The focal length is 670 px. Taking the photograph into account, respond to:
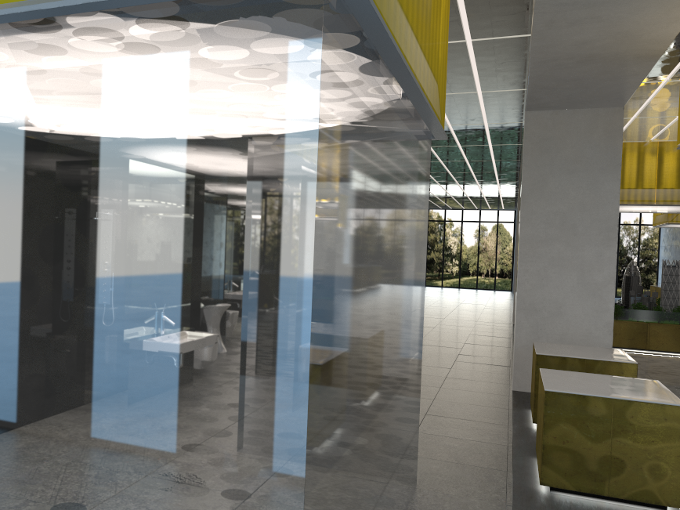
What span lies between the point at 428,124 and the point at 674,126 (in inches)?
537

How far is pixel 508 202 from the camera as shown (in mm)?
44822

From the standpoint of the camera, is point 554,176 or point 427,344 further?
point 427,344

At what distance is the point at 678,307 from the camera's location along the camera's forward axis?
23198 mm

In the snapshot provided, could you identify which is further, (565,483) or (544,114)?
(544,114)

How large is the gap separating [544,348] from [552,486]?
384cm

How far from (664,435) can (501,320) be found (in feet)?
70.2

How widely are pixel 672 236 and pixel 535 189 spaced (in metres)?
36.4

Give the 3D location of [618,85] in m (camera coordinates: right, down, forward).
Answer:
(4.28, -2.69, 11.81)

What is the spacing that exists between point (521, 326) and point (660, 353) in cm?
920

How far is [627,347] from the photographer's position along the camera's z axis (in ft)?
69.7

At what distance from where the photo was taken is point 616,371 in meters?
10.6

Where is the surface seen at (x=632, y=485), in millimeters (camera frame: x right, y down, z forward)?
(2933, 2393, 7741)

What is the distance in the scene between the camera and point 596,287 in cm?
1359

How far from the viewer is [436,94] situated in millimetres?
6983

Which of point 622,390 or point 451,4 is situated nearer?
point 622,390

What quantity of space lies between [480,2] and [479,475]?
19.7 ft

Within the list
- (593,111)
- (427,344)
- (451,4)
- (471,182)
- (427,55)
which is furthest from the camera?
(471,182)

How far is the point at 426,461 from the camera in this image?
8723mm

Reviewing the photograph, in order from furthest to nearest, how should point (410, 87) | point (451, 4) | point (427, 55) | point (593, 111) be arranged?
point (593, 111)
point (451, 4)
point (427, 55)
point (410, 87)

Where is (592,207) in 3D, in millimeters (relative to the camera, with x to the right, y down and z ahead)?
(4500, -862, 13608)

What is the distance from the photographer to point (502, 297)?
44.6 meters

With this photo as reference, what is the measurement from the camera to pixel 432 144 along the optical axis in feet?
70.7
